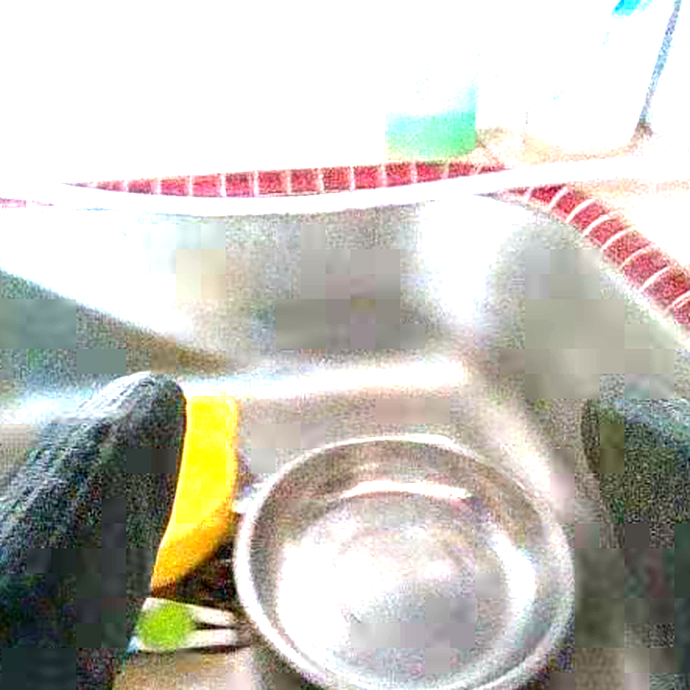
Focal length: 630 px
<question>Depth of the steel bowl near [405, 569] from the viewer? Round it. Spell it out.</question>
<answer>Thirty-one centimetres.</answer>
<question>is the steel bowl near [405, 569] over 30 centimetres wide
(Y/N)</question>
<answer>N.</answer>
